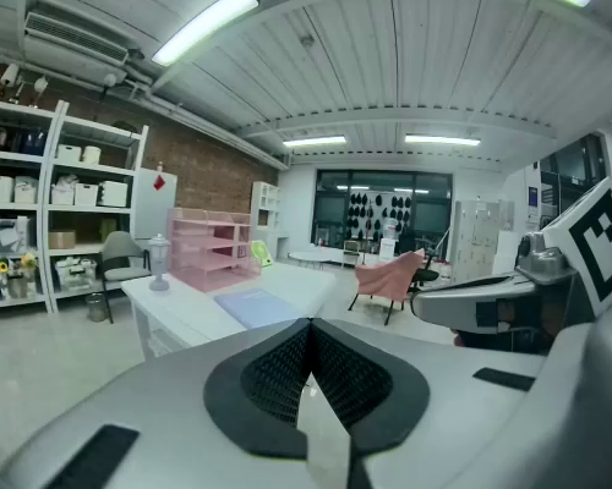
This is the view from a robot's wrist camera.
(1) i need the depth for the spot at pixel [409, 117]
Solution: 6.9 ft
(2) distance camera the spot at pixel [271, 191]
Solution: 15.0 ft
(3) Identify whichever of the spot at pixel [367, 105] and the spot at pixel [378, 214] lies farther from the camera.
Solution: The spot at pixel [378, 214]
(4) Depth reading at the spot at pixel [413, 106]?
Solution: 6.7 ft
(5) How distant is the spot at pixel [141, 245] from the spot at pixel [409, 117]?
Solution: 12.7 ft
